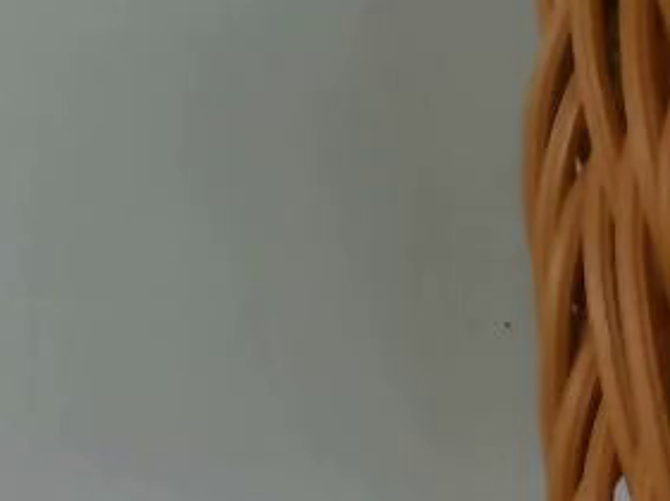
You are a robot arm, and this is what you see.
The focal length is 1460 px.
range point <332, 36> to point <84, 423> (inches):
4.0
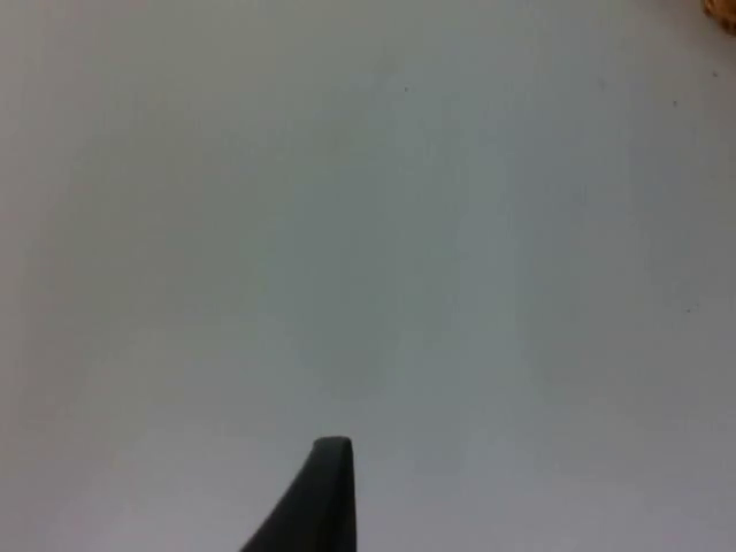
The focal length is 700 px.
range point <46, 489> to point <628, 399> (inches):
11.3
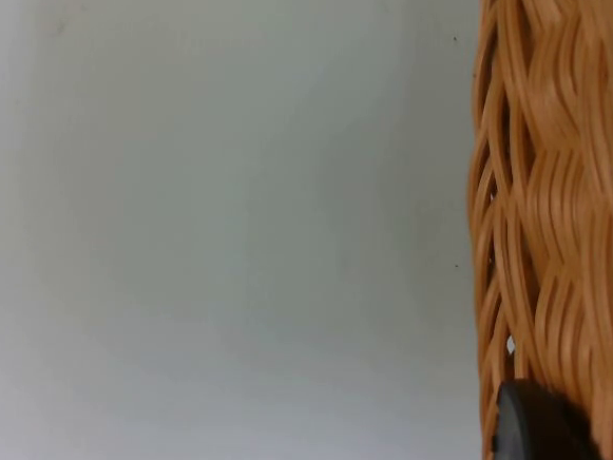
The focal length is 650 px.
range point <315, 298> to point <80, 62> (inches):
5.6
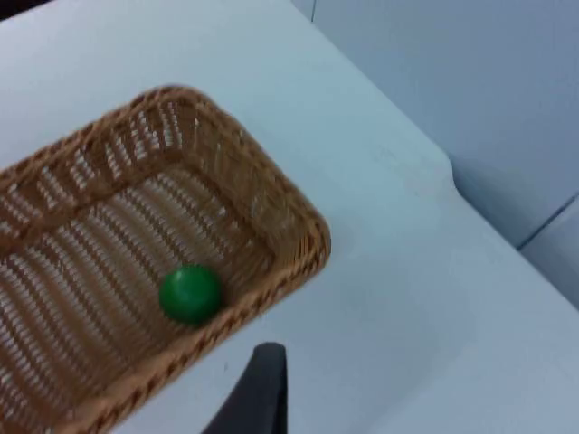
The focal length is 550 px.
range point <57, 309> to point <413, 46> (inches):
19.1
